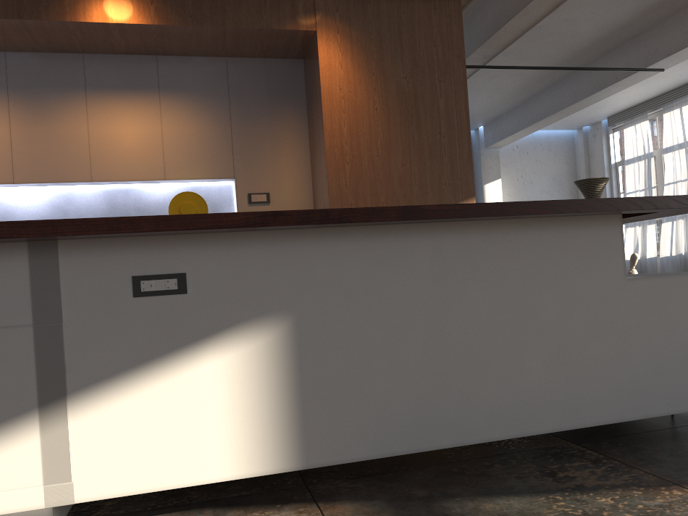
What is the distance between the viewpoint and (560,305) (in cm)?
237

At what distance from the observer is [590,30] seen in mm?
8847

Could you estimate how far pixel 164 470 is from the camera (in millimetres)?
2035

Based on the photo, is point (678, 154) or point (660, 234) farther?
point (660, 234)

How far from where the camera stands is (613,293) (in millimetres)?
2427

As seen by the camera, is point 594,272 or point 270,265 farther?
point 594,272

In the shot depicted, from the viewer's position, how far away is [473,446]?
8.66 ft

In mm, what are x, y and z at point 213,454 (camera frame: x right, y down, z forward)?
(-419, 633, 2070)

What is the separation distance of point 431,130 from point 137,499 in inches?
124

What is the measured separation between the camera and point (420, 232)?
89.1 inches

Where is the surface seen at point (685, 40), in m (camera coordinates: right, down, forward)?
(4.48, -2.85, 8.27)

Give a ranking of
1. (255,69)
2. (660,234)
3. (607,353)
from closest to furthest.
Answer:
1. (607,353)
2. (255,69)
3. (660,234)

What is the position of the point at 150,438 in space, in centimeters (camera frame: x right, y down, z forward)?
(-60, 57, 203)

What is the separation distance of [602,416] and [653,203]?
2.71 feet

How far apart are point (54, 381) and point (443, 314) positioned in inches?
50.2

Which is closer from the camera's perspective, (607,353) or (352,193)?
(607,353)

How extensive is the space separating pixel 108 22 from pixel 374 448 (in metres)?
3.27

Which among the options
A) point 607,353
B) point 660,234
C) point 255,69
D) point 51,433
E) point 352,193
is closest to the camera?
point 51,433

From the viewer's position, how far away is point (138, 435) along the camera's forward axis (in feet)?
6.64

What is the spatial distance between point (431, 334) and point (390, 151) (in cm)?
243

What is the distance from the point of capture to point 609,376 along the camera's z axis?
240 centimetres

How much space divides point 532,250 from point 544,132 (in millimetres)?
13739

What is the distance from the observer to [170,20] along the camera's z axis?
4199 millimetres
